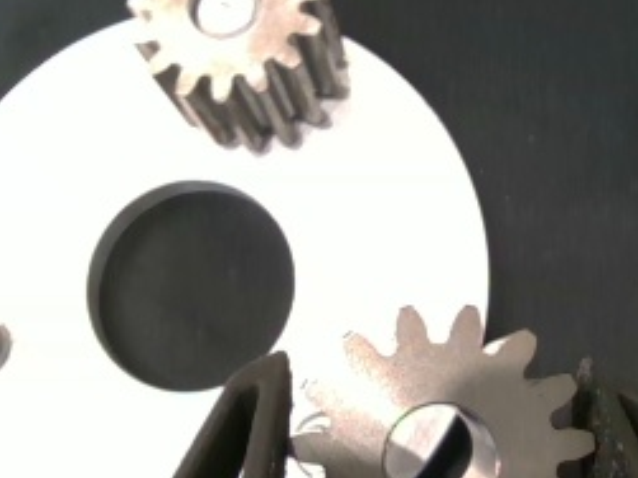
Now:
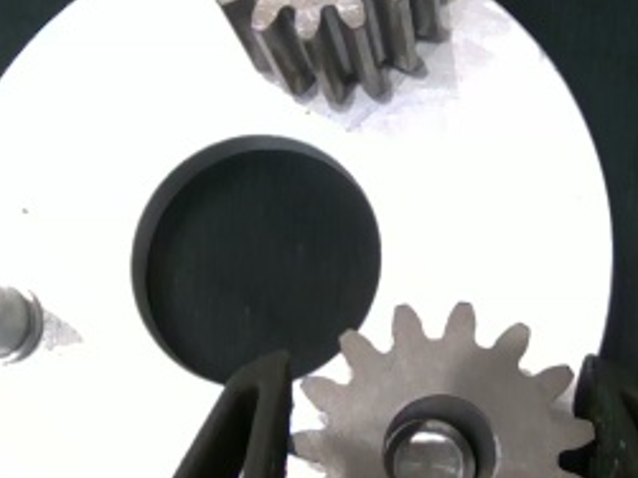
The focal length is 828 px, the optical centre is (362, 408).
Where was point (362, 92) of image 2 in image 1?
[277, 142]
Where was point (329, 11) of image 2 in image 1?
[238, 78]
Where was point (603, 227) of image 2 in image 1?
[480, 243]
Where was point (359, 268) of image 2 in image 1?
[281, 289]
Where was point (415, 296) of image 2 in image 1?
[334, 311]
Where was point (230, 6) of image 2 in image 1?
[159, 76]
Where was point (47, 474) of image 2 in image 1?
[18, 474]
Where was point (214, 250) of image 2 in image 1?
[158, 278]
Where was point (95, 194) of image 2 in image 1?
[54, 234]
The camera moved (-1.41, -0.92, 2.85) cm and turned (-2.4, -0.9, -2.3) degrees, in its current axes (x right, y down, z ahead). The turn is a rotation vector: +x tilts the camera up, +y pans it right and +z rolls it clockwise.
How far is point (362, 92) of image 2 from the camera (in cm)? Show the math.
In image 1: (277, 142)
Lens distortion: small
Corrected for the turn = (277, 142) rotated by (2.4, 0.9, 2.3) degrees = (301, 101)
Parallax in x = 301 - 362 = -61 px
Pixels from centre = 301 - 362 = -61 px
Depth = (focal length * move right - pixels from centre * move ahead) / parallax = (828 * (-1.41) - (-61) * 2.85) / (-61) = (-1167.48 - (-173.85)) / (-61) = -993.63 / (-61) = 16.3 cm
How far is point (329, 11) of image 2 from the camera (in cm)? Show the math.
In image 1: (238, 78)
Lens distortion: small
Corrected for the turn = (238, 78) rotated by (2.4, 0.9, 2.3) degrees = (263, 33)
Parallax in x = 263 - 329 = -66 px
Pixels from centre = 263 - 362 = -99 px
Depth = (focal length * move right - pixels from centre * move ahead) / parallax = (828 * (-1.41) - (-99) * 2.85) / (-66) = (-1167.48 - (-282.15)) / (-66) = -885.33 / (-66) = 13.4 cm
